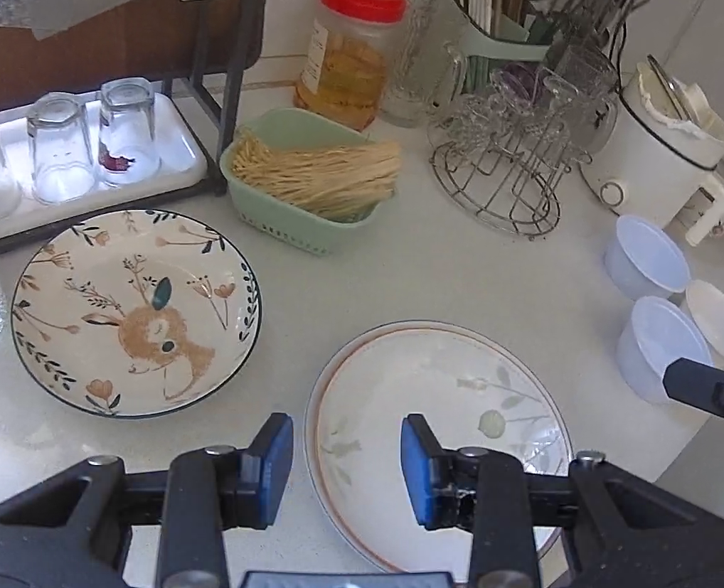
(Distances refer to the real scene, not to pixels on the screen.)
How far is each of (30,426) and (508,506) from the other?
1.078ft

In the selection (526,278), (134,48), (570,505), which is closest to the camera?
(570,505)

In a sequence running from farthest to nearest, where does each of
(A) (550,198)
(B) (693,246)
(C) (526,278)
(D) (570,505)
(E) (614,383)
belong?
(B) (693,246) → (A) (550,198) → (C) (526,278) → (E) (614,383) → (D) (570,505)

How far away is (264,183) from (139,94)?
0.135m

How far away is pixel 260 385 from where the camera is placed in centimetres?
37.0

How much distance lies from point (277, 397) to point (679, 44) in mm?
1267

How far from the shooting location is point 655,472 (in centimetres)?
41.9

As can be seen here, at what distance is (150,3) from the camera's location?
38.1cm

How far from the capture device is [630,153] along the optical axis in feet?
2.009

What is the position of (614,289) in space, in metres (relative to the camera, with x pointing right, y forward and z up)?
(0.290, 0.566, 0.007)

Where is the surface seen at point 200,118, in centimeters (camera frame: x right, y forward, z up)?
(-17.5, 54.4, 19.3)

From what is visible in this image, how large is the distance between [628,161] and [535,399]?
0.401 metres

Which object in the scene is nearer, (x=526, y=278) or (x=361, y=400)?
(x=361, y=400)

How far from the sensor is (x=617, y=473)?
0.298 feet

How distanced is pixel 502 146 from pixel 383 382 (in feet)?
1.097

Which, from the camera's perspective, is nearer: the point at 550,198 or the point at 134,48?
the point at 134,48

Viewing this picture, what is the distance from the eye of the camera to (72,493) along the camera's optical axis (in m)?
0.080

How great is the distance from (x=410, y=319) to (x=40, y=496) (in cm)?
38.6

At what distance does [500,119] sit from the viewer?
534 millimetres

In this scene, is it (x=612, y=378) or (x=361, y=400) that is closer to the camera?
(x=361, y=400)

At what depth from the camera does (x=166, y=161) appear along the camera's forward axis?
467 mm

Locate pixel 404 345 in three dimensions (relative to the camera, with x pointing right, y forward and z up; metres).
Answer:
(0.031, 0.393, -0.038)

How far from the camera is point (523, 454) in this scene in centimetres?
37.9
